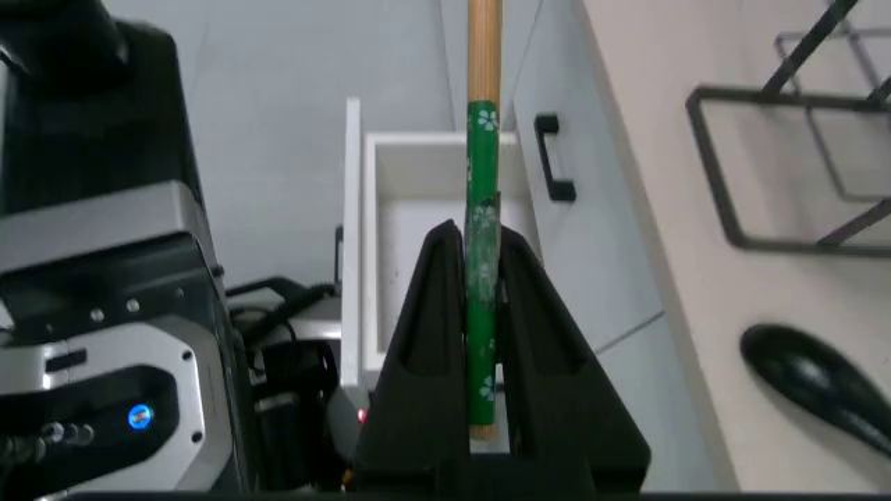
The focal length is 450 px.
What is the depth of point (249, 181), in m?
1.21
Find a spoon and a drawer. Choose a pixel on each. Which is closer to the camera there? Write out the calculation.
Spoon: at (822, 382), depth ≈ 20.1 cm
Drawer: at (418, 146), depth ≈ 64.7 cm
Comparison: 20.1 < 64.7
Answer: spoon
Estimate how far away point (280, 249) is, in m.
1.13
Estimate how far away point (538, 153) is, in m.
0.53
